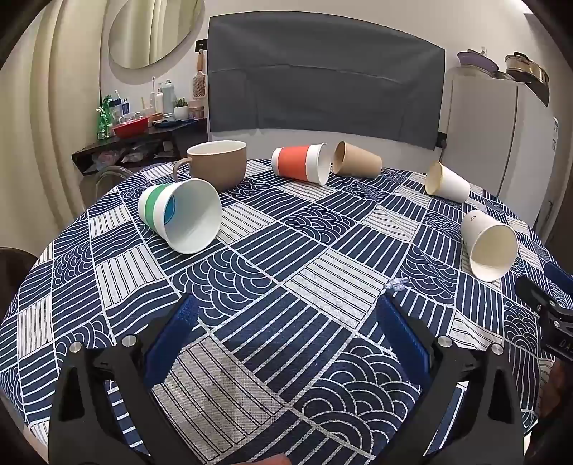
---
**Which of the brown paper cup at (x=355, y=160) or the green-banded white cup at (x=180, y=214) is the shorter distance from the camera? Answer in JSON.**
{"estimate": "green-banded white cup"}

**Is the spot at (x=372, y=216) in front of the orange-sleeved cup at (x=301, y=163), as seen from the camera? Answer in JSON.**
{"estimate": true}

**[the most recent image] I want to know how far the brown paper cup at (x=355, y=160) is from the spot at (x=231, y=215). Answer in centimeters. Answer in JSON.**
{"estimate_cm": 25.8}

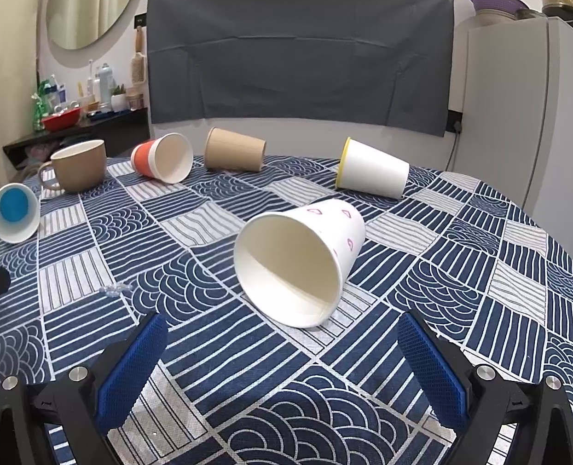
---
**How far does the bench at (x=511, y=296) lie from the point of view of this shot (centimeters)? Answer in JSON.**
{"estimate_cm": 19.7}

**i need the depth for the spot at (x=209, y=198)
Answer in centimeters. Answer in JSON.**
{"estimate_cm": 34.2}

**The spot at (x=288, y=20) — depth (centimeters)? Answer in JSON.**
{"estimate_cm": 78.4}

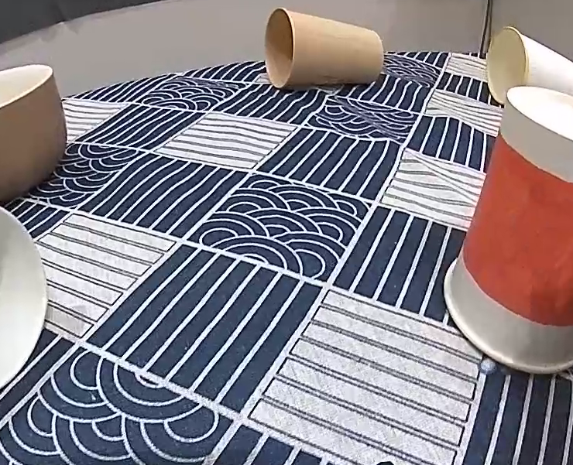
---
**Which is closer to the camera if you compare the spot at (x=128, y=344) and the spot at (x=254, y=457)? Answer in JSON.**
{"estimate": "spot at (x=254, y=457)"}

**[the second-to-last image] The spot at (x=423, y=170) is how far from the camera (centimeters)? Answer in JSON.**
{"estimate_cm": 49.7}

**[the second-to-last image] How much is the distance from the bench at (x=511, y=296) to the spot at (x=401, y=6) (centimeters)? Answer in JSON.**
{"estimate_cm": 103.3}

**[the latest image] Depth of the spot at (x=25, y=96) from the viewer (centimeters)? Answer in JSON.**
{"estimate_cm": 23.8}

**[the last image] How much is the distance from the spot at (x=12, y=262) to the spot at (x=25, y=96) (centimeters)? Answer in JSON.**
{"estimate_cm": 11.5}

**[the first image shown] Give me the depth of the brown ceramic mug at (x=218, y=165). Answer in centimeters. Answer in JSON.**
{"estimate_cm": 30.3}

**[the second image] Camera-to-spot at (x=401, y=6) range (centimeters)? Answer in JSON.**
{"estimate_cm": 71.4}

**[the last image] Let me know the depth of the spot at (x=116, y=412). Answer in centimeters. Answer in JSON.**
{"estimate_cm": 15.3}

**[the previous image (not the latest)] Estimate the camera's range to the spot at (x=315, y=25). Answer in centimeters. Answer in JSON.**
{"estimate_cm": 78.7}

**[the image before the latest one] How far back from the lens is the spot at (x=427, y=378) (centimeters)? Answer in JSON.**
{"estimate_cm": 8.1}

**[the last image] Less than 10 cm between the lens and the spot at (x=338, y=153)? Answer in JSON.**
{"estimate": false}

